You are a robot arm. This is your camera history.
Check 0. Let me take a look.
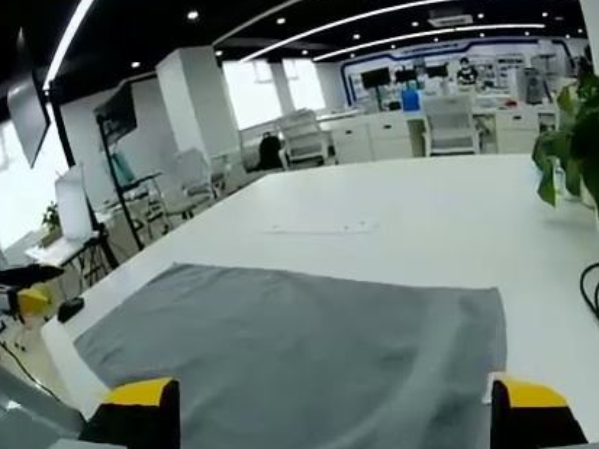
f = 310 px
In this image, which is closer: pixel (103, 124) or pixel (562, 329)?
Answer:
Closer: pixel (562, 329)
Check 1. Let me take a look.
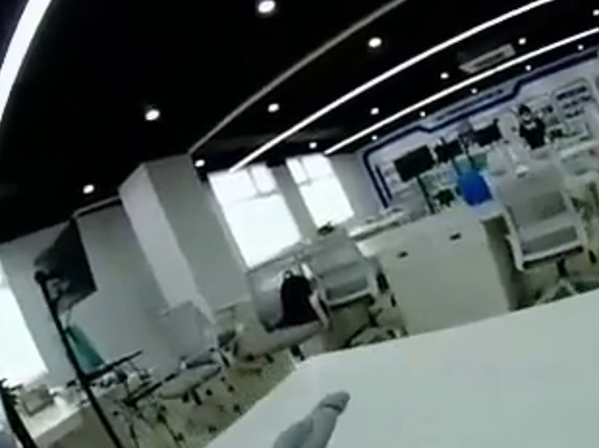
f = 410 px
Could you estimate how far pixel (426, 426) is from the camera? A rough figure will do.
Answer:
Looks like 58 centimeters.
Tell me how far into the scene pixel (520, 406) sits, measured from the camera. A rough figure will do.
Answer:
Depth: 51 centimeters.
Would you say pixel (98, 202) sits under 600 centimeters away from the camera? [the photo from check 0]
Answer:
Yes
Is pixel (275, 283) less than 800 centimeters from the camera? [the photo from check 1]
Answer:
Yes
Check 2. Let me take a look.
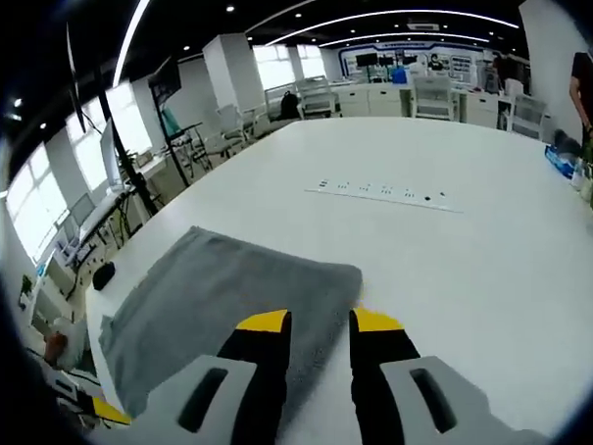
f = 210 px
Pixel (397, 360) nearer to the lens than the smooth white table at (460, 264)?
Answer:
Yes
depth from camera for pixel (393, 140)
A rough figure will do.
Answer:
Looks like 51 centimeters.
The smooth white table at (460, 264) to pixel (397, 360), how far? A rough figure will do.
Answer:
Around 21 centimeters.
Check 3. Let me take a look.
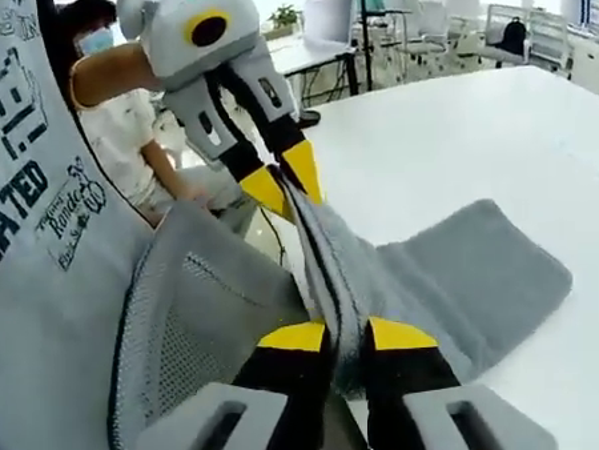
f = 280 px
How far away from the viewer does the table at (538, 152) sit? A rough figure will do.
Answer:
39 centimeters from the camera.
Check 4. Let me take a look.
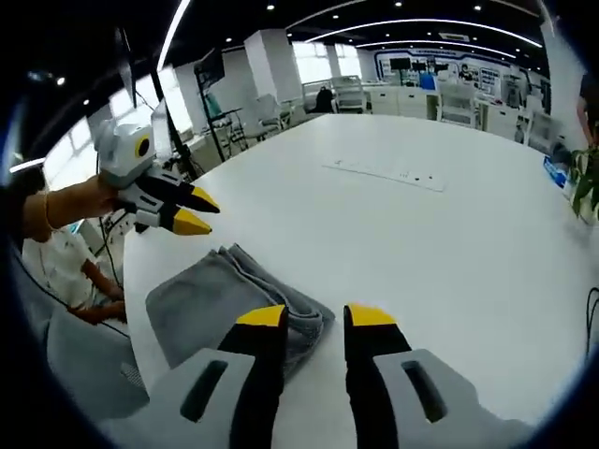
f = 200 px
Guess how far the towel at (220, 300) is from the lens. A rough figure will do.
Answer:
Somewhere near 20 centimeters.
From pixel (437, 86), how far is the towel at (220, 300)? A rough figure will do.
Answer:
Just about 276 centimeters.
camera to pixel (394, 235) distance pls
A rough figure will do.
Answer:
It's about 27 centimeters away.
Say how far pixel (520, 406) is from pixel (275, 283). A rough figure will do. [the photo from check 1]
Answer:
approx 280 centimeters
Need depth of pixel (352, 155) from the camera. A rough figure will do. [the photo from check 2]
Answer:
Close to 49 centimeters.
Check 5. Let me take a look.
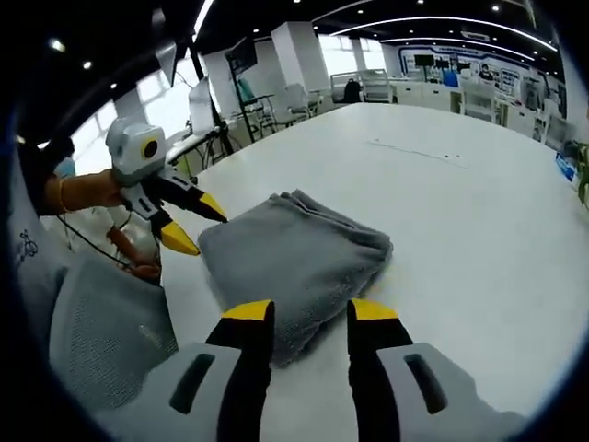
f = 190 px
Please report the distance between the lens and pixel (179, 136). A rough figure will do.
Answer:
Roughly 358 centimeters.
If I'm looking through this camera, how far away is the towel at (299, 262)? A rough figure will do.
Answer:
Looks like 19 centimeters.
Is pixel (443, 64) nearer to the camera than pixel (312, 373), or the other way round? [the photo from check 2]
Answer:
Pixel (312, 373).
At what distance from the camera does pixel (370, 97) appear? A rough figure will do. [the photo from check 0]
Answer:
Depth: 565 centimeters.
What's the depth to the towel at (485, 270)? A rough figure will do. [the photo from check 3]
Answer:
The depth is 27 centimeters.
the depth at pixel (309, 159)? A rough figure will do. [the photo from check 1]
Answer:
I'd estimate 595 centimeters.
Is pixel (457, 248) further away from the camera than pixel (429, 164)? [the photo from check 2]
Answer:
No
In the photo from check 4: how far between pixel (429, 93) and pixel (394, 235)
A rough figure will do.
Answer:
About 264 centimeters apart.
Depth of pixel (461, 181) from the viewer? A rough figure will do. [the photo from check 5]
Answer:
27 centimeters or so.
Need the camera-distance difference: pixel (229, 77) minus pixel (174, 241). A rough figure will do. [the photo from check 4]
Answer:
316 centimeters farther.
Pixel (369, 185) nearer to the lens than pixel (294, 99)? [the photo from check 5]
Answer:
Yes
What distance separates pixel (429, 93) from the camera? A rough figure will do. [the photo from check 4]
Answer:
I'd say 180 centimeters.
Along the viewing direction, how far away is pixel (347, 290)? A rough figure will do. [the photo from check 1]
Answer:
Around 304 centimeters.
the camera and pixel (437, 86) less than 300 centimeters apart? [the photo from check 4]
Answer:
Yes
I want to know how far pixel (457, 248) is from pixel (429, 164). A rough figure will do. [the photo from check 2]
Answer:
I'd say 25 centimeters.
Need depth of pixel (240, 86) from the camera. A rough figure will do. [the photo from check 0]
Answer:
Pixel (240, 86) sits about 555 centimeters away.
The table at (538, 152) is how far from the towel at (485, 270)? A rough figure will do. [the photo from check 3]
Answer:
Close to 33 centimeters.
